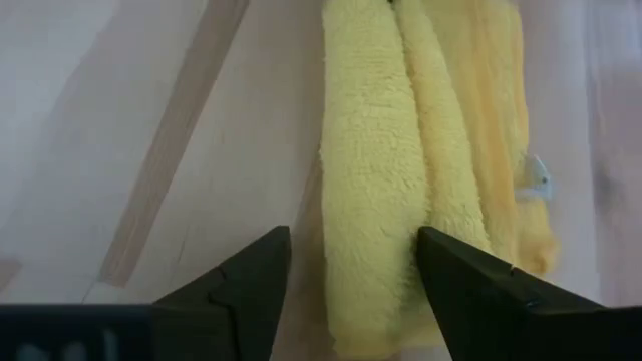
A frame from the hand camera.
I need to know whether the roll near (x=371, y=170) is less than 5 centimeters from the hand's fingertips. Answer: Yes.
